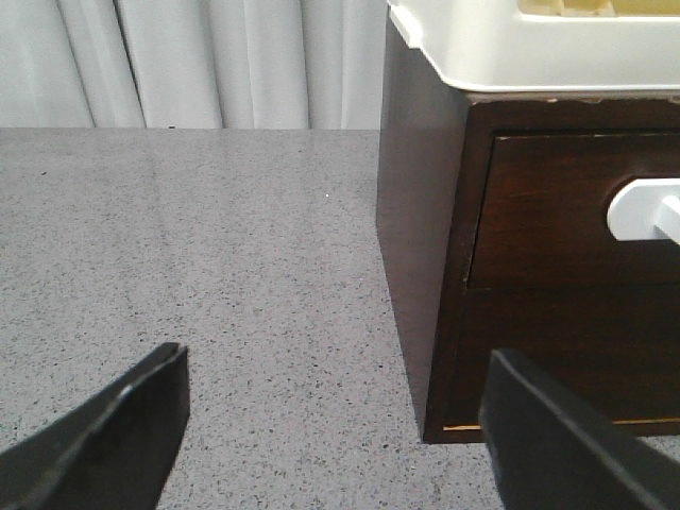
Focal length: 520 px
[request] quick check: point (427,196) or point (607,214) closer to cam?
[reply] Between point (607,214) and point (427,196), the nearer to the camera turns out to be point (607,214).
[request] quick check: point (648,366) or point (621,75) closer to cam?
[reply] Between point (621,75) and point (648,366), the nearer to the camera turns out to be point (621,75).
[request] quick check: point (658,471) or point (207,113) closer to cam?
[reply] Between point (207,113) and point (658,471), the nearer to the camera turns out to be point (658,471).
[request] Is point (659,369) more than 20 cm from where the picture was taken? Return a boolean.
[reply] True
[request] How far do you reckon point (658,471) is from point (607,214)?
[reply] The distance of point (658,471) from point (607,214) is about 18.3 cm.
